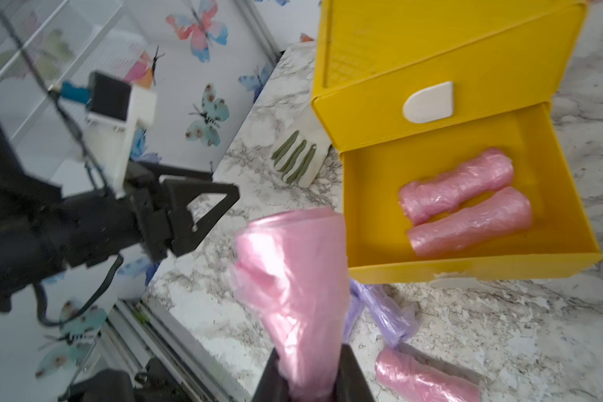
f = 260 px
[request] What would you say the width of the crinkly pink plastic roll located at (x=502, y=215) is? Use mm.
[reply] From the image, the width of the crinkly pink plastic roll located at (x=502, y=215) is estimated at 32 millimetres.
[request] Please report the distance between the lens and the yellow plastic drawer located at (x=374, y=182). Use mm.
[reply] By my estimate, the yellow plastic drawer located at (x=374, y=182) is 322 millimetres from the camera.
